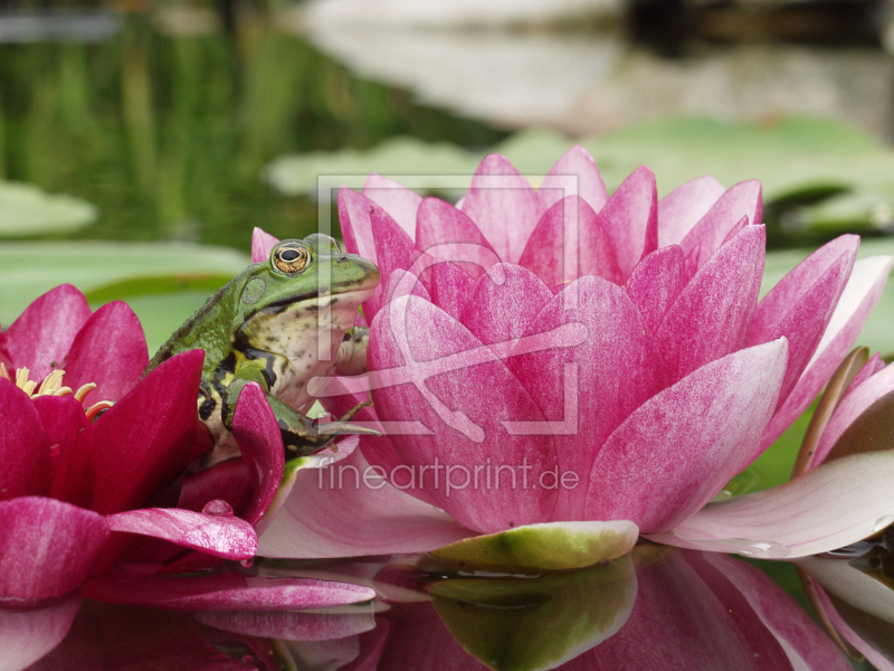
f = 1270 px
How far does the water droplet @ (764,550) lie from the point of view of this shot?
Answer: Seen from the camera, the water droplet @ (764,550) lies at a depth of 22.7 centimeters.
